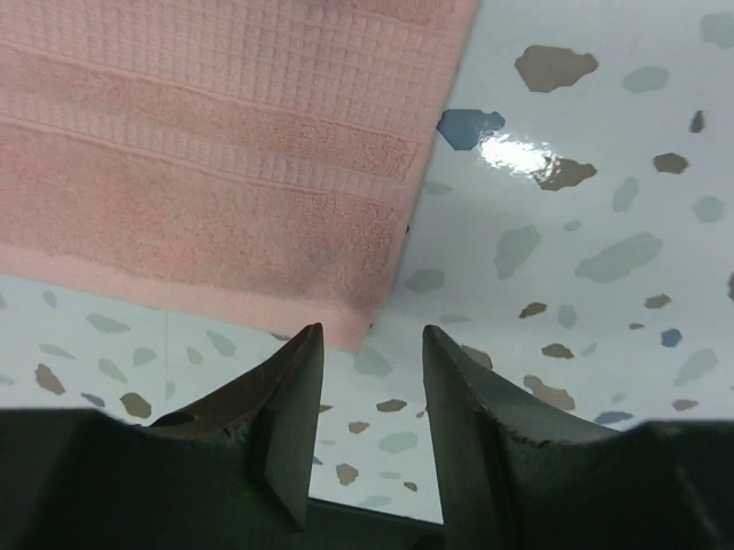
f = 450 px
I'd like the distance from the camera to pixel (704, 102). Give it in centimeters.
12.2 centimeters, roughly.
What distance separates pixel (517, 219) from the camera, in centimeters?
Estimated at 14.6 centimeters.
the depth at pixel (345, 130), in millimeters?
Roughly 133 millimeters.
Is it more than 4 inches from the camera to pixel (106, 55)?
Yes.
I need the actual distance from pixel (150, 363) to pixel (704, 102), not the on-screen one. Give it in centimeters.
Looks like 22.2 centimeters.
